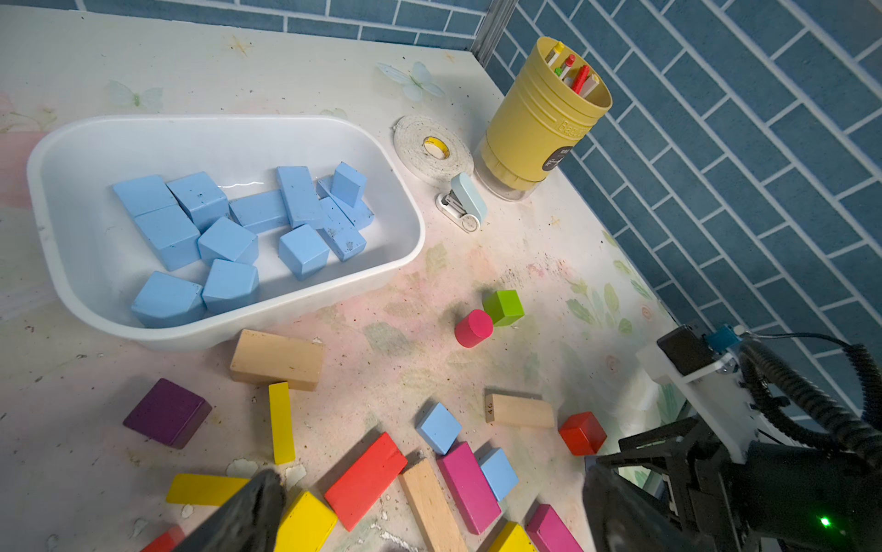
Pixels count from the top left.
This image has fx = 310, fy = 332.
**Question:** Estimate depth: the white tray near x=96, y=152.
**Answer:** 21.2 cm from the camera.

**Question:** check: width of the sky-blue block near x=439, y=428 < 7.9 cm?
**Answer:** Yes.

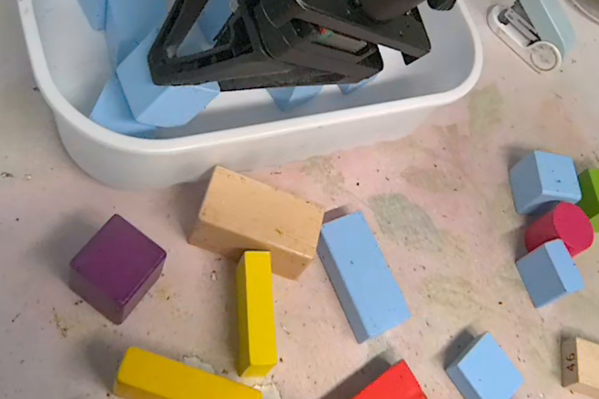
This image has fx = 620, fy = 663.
**Question:** Estimate depth: the glossy purple cube near x=115, y=268.
**Answer:** 26.4 cm from the camera.

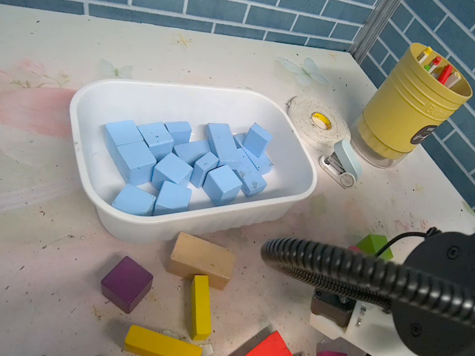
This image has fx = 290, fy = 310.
**Question:** Estimate depth: the purple cube near x=126, y=283.
**Answer:** 23.8 cm from the camera.

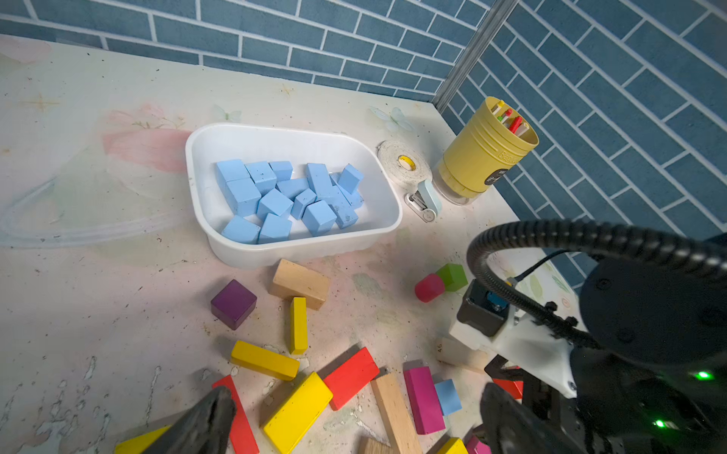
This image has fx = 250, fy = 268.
**Question:** Estimate depth: the white tray near x=223, y=140.
**Answer:** 29.9 cm from the camera.

